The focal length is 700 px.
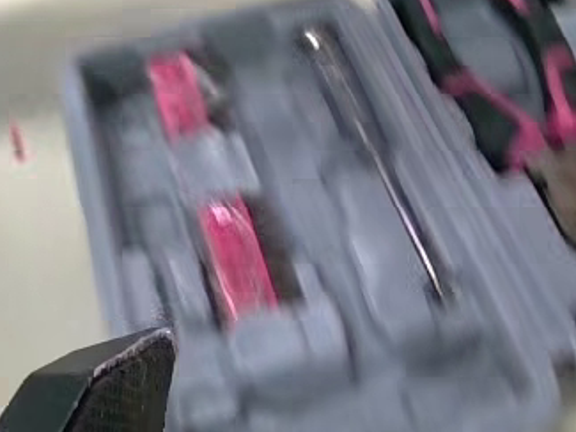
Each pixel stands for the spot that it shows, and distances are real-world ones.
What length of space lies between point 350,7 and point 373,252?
0.117 metres

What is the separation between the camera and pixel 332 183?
0.246 m

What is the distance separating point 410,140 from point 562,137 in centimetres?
5.3

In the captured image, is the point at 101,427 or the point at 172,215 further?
the point at 172,215

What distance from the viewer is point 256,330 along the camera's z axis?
0.678 ft

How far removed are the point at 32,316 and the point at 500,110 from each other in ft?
0.588

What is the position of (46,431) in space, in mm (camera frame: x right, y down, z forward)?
(-23, 21, 67)

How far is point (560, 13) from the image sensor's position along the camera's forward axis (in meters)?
0.285

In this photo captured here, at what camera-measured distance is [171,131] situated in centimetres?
26.2

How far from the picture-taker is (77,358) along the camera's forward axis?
83 millimetres

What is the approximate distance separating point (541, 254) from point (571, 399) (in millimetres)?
46

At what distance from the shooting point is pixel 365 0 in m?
0.321

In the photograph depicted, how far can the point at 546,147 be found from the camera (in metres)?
0.237

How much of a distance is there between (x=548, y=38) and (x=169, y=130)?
0.150 m

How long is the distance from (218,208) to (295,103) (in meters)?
0.061

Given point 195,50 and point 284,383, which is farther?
point 195,50

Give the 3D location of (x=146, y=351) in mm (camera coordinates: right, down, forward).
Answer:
(-19, 18, 94)

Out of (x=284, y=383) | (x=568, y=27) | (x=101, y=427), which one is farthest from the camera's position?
(x=568, y=27)

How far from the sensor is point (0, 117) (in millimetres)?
305

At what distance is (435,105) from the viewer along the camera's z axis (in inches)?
10.04

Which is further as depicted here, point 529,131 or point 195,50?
point 195,50

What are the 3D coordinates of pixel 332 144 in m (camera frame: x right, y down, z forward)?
(0.017, -0.026, 0.258)

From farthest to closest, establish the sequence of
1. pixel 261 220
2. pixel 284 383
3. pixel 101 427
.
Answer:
pixel 261 220 > pixel 284 383 > pixel 101 427
